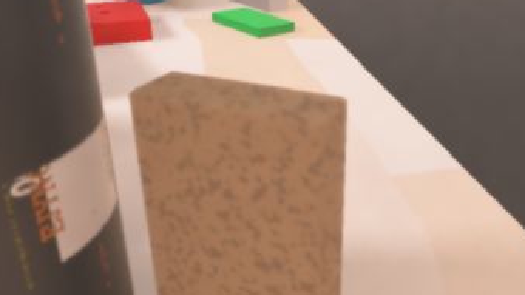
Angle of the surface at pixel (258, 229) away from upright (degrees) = 0
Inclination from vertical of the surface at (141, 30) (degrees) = 0
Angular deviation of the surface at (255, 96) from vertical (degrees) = 90
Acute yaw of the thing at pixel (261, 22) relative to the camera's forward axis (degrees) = 34
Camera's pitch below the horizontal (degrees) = 26
